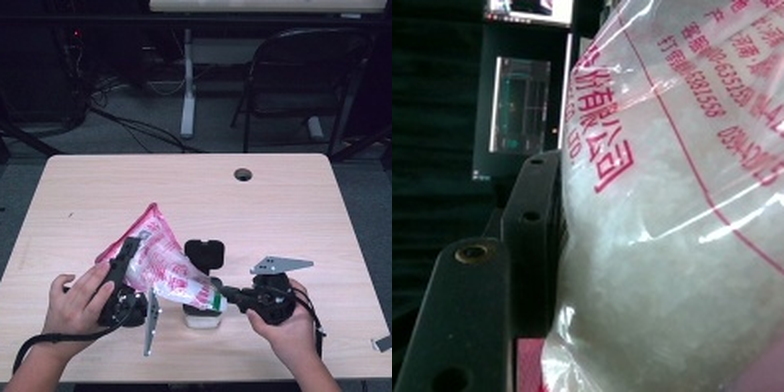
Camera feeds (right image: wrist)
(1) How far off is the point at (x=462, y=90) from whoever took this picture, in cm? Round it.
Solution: Estimated at 207 centimeters.
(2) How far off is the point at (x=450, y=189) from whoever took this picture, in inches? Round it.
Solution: I'd estimate 85 inches.
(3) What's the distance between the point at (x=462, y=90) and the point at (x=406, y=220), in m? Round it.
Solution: Around 0.73 meters, point to point.
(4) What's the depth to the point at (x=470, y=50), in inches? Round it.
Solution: Somewhere near 80 inches.
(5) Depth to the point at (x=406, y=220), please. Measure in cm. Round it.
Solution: Its depth is about 222 centimeters.
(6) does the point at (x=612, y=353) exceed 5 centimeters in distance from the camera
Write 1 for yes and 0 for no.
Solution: 1
